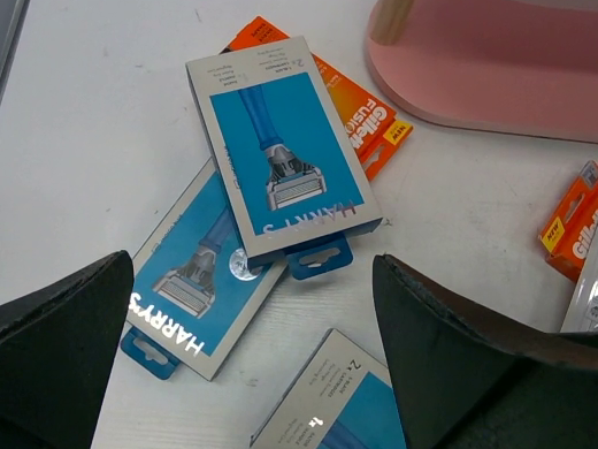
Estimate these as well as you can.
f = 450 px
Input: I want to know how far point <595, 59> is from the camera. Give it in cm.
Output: 45.5 cm or so.
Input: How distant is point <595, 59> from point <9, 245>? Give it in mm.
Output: I'd say 592 mm.
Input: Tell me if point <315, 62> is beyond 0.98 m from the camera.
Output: No.
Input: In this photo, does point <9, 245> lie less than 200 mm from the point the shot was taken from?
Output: No.
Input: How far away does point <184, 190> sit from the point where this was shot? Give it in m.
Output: 0.391 m.
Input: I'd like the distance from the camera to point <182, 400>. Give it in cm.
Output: Looks like 37.8 cm.
